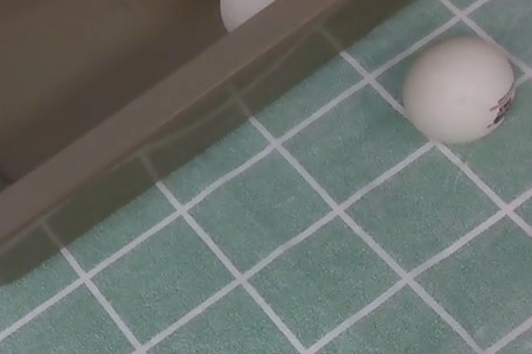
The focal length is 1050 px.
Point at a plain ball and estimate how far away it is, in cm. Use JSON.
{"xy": [458, 82], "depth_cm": 38.9}
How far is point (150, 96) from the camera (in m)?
0.343
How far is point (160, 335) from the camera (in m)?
0.406
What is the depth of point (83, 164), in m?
0.338
